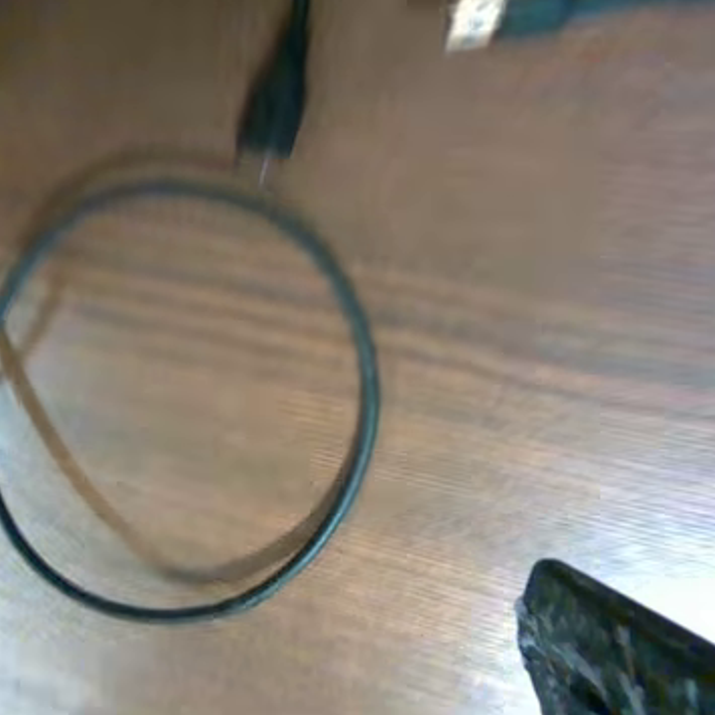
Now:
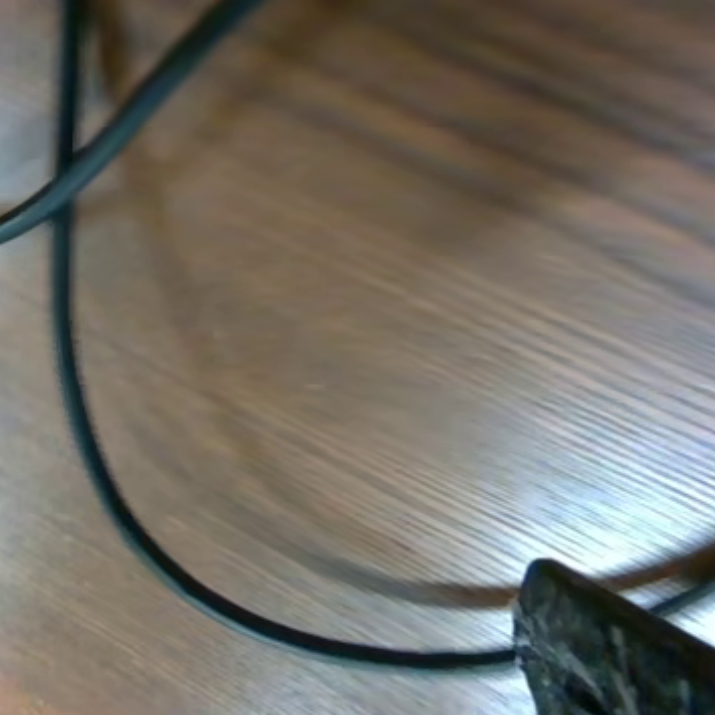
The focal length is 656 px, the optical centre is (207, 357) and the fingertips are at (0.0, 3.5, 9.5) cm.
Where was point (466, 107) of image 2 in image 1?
[172, 295]
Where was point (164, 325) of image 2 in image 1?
[34, 435]
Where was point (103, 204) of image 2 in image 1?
out of view
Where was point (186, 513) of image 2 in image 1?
[76, 556]
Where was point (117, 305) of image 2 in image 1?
[10, 432]
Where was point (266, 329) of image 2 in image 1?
[91, 424]
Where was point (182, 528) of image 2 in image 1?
[77, 569]
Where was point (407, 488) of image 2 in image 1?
[190, 503]
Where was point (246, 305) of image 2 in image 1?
[77, 413]
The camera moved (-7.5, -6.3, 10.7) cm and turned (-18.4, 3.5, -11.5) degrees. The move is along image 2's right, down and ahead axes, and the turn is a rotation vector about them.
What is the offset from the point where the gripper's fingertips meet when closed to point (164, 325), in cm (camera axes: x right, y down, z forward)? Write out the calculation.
Same point in image 1: (34, 435)
Lens distortion: small
Corrected for the turn = (34, 435) rotated by (18.4, -3.5, 11.5) degrees = (-5, 181)
Shift in x = -5 − 164 = -169 px
Pixels from centre = -5 − 207 = -212 px
Depth = (focal length × move right − pixels from centre × move ahead) ÷ shift = (656 × (-7.5) − (-212) × 10.7) ÷ (-169) = (-4920 − (-2268.4)) ÷ (-169) = -2651.6 ÷ (-169) = 15.7 cm
Right of the camera = (x − centre x) × depth ÷ focal length = (164 − 207) × 15.7 ÷ 656 = -1.0 cm
Down from the camera = (y − centre y) × depth ÷ focal length = (325 − 357) × 15.7 ÷ 656 = -0.8 cm
From the fingertips = (right, down, depth) − fingertips = (-1.0, -0.8, 15.7) − (0.0, 3.5, 9.5) = (-1.0, -4.3, 6.2) cm
Would the fingertips close on that exact spot? no
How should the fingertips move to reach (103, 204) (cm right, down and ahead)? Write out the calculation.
Same point in image 1: out of view, so can't triangulate
Depth ≈ 15.7 cm
Right of the camera = (x − centre x) × depth ÷ focal length = (103 − 207) × 15.7 ÷ 656 = -2.5 cm
Down from the camera = (y − centre y) × depth ÷ focal length = (204 − 357) × 15.7 ÷ 656 = -3.7 cm
From the fingertips = (right, down, depth) − fingertips = (-2.5, -3.7, 15.7) − (0.0, 3.5, 9.5) = (-2.5, -7.2, 6.2) cm
Would the fingertips close on that exact spot? no
